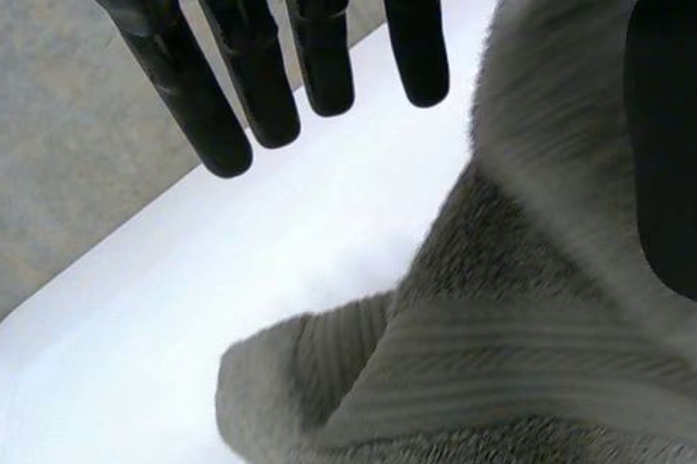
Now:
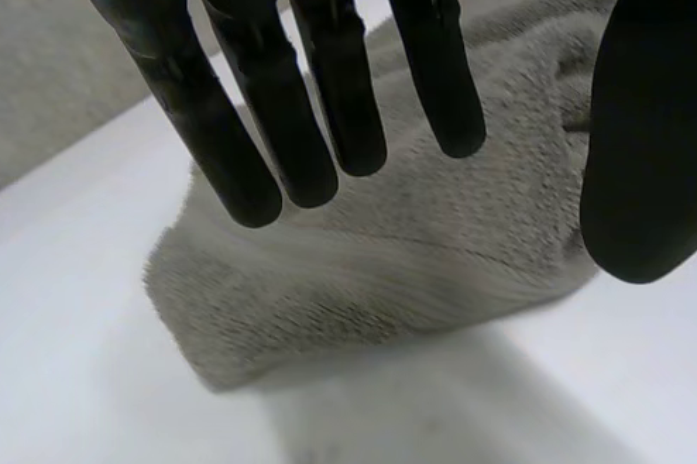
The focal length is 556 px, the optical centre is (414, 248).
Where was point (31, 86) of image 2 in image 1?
[79, 172]
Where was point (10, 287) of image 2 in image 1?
[64, 392]
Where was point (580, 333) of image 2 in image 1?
out of view
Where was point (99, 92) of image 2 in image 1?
[144, 170]
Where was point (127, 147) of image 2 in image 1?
[174, 228]
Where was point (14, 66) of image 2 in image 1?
[62, 155]
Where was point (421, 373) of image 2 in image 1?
out of view
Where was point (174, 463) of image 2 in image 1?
out of view
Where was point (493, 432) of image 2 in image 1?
out of view
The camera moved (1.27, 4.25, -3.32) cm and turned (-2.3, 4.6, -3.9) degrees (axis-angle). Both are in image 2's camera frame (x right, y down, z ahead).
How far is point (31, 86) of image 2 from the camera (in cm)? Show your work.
Match in image 1: (79, 172)
Lens distortion: small
With the camera's turn undone = (79, 172) rotated by (2.3, -4.6, 3.9) degrees = (19, 119)
Shift in y = 119 - 86 = 33 px
Pixels from centre = 119 - 248 = -129 px
Depth = (focal length * move down - pixels from centre * move ahead) / shift = (556 * 4.25 - (-129) * (-3.32)) / 33 = (2363 - 428.28) / 33 = 1934.72 / 33 = 58.6 cm
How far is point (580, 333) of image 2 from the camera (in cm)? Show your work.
Match in image 1: out of view, so can't triangulate
Estimated depth ≈ 20.7 cm
